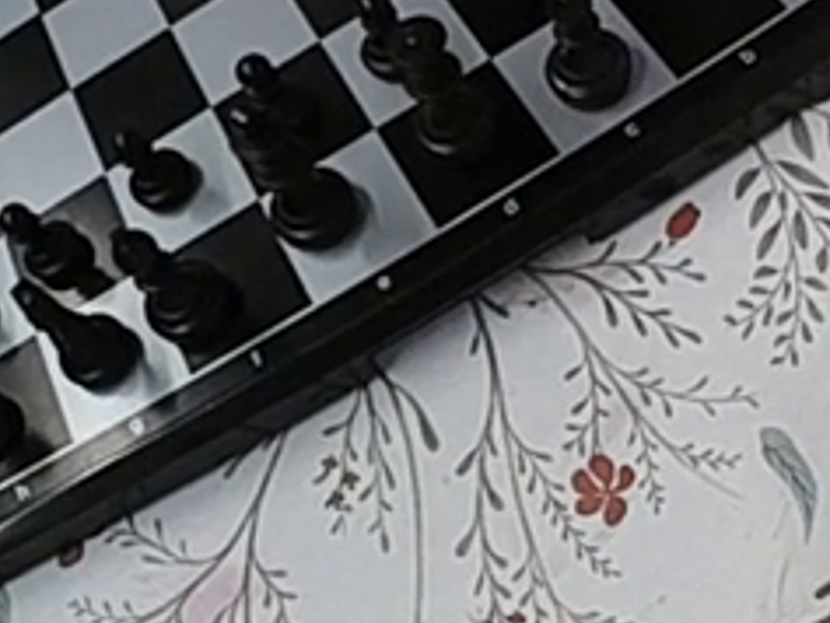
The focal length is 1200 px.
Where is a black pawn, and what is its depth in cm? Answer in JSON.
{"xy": [99, 351], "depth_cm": 26.6}
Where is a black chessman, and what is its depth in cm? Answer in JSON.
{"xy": [590, 64], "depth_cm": 25.5}
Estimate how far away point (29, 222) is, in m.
0.276
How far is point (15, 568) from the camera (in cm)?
26.5
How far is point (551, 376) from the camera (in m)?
0.247
